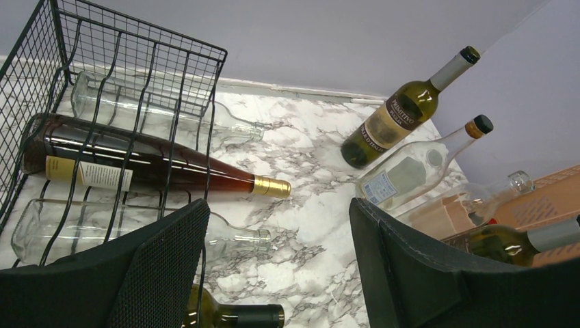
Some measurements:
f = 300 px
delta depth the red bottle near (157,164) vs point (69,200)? 83 millimetres.
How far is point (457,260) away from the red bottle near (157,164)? 353 millimetres.
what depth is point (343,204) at 560 millimetres.
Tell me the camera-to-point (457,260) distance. 73 millimetres.
